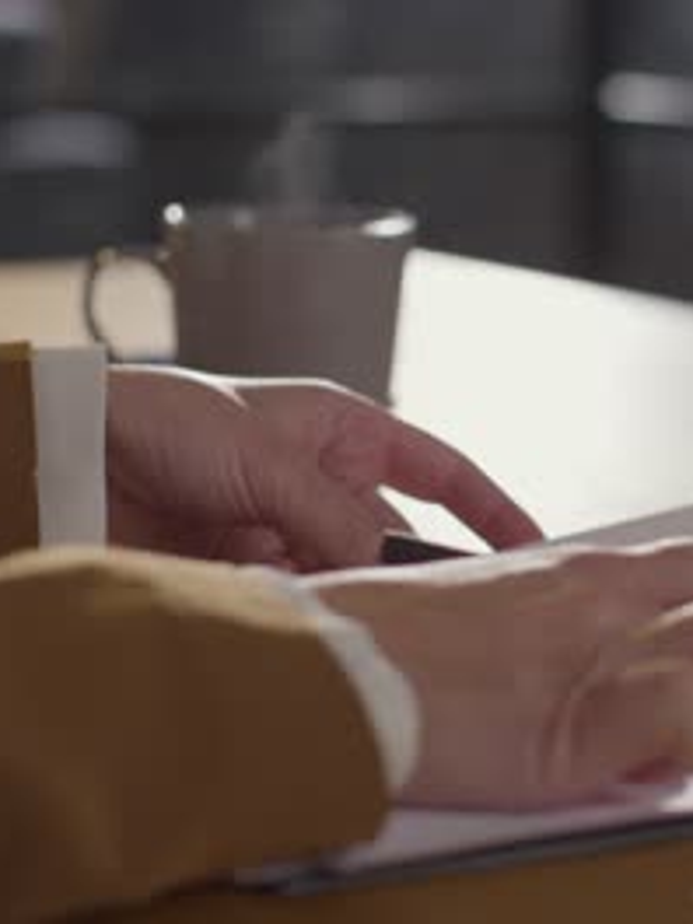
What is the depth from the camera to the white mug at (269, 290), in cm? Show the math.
Opposite edges: (87, 261), (401, 309)
Physical size parallel to the image plane ≈ 11.0 cm
Size in pixels = √((401 − 87)² + (309 − 261)²) = 318 px
Focal length ≈ 4380 px
Distance from the camera = focal length × physical size ÷ size in pixels = 4380 × 11.0 ÷ 318 = 151.5 cm
